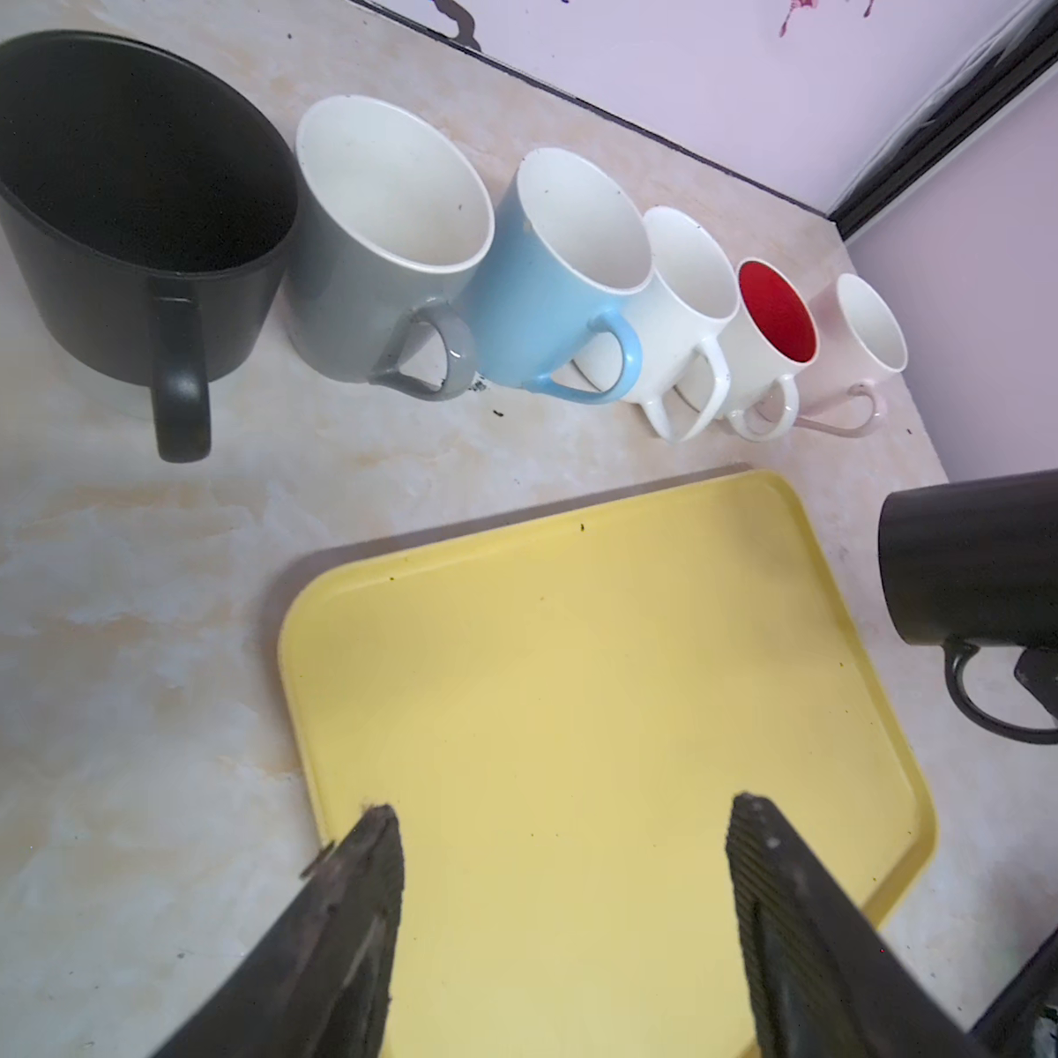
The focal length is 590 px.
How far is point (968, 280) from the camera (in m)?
0.718
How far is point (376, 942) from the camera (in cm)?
8.6
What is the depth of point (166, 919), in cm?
19.7
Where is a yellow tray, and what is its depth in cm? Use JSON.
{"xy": [551, 681], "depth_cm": 30.3}
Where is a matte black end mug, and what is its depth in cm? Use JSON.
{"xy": [139, 170], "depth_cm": 22.4}
